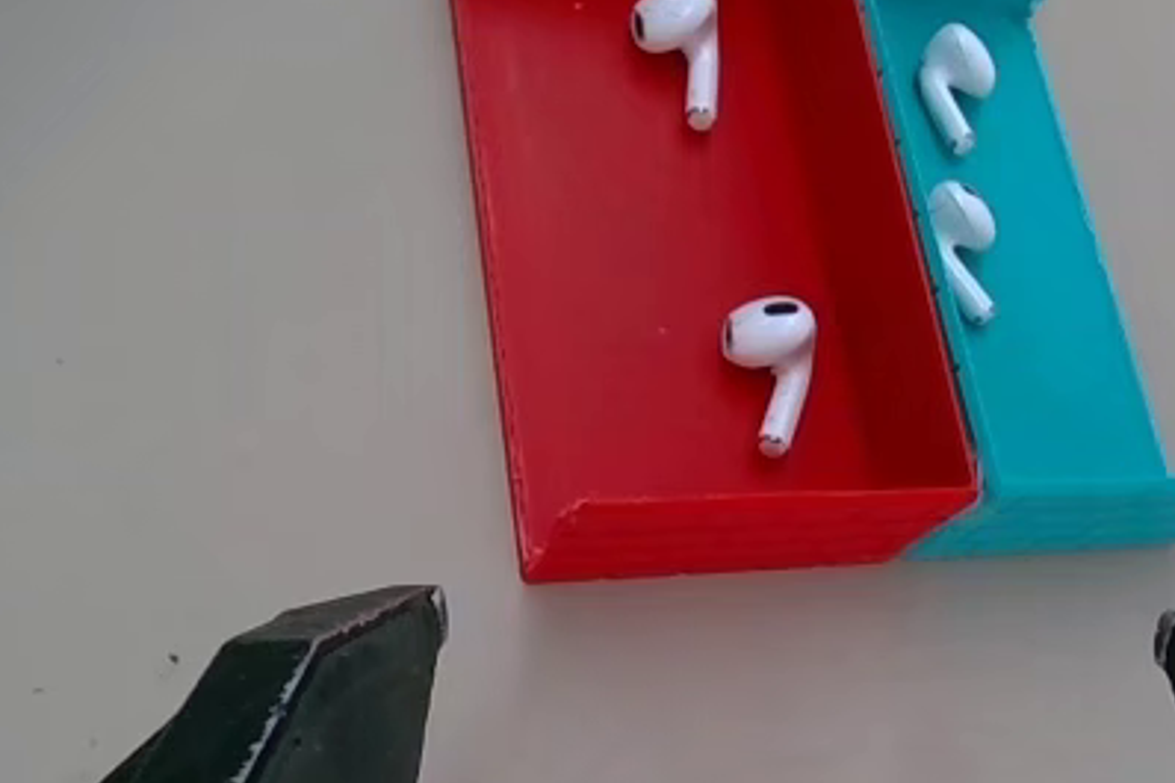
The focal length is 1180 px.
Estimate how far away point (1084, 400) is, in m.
0.254
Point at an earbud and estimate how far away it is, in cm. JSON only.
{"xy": [671, 16], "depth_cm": 23.4}
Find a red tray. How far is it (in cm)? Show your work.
Position in the image: (627, 223)
Opposite edges: (482, 230), (901, 179)
Size in pixels = √((901 - 482)² + (230 - 179)²) = 422 px
Physical size ≈ 7.9 cm
Depth = focal length · physical size / size in pixels = 1180 · 7.9 / 422 = 22.1 cm
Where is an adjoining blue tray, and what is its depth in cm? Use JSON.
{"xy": [1058, 421], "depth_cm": 24.9}
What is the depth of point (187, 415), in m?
0.186
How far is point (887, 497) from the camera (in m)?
0.189
